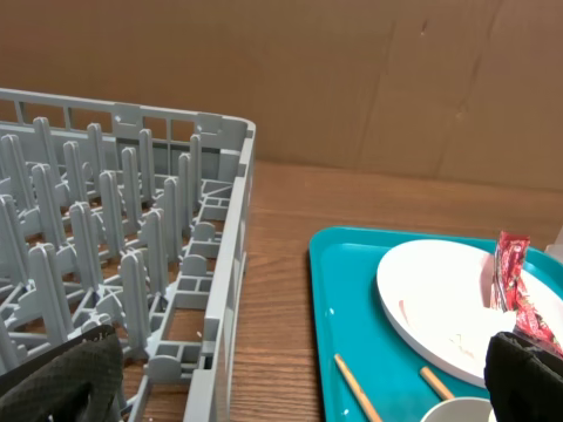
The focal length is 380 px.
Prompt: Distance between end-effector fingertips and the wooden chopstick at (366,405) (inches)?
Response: approx 7.8 in

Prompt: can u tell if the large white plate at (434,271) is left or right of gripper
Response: right

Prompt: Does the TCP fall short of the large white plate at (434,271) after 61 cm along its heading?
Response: No

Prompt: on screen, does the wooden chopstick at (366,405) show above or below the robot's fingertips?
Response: In the photo, the wooden chopstick at (366,405) is below the robot's fingertips.

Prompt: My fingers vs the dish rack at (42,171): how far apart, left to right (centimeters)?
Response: Looks like 21.5 cm left.

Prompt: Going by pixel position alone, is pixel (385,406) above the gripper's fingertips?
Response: No.

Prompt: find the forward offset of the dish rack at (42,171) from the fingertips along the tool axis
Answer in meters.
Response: About 0.221 m.

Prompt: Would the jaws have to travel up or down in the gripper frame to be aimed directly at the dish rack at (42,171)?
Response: It's down.

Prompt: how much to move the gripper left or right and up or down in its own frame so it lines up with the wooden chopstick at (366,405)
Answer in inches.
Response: Go 1.7 in right and 6.4 in down.

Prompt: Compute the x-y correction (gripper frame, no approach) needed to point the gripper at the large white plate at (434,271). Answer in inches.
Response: Go 5.4 in right and 6.4 in down.

